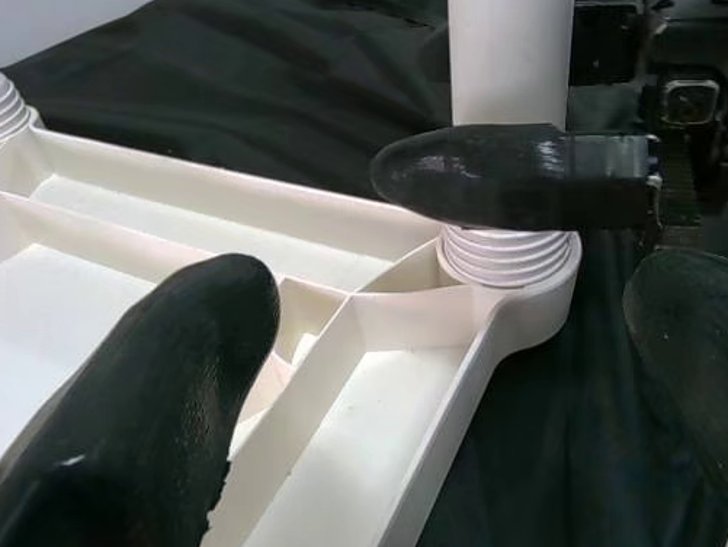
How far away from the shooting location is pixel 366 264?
11.33 inches

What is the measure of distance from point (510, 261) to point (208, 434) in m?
0.15

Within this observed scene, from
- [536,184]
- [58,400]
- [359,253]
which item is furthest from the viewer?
[359,253]

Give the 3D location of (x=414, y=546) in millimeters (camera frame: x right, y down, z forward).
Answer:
(17, 88, 193)

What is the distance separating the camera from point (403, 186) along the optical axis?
158 millimetres

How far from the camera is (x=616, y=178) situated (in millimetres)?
134

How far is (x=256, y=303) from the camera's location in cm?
9.3

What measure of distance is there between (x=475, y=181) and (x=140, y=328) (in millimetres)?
95

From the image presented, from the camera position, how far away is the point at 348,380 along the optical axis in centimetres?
23.8

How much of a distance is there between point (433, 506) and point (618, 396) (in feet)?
0.26

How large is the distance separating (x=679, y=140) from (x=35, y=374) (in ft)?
0.88

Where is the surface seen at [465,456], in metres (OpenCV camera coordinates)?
(0.037, 0.066, 0.215)

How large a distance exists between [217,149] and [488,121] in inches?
9.28

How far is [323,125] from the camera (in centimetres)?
37.2

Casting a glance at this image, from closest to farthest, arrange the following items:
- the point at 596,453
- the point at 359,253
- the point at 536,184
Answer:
the point at 536,184 → the point at 596,453 → the point at 359,253

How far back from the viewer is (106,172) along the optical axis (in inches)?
14.23

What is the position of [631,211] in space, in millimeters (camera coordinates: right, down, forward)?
(65, -15, 138)

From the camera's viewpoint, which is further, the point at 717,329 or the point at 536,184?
the point at 536,184

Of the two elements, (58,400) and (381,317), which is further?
(381,317)

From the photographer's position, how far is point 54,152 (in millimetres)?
378

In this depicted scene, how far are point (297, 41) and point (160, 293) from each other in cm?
41.5

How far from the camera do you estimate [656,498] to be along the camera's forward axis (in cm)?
18.8
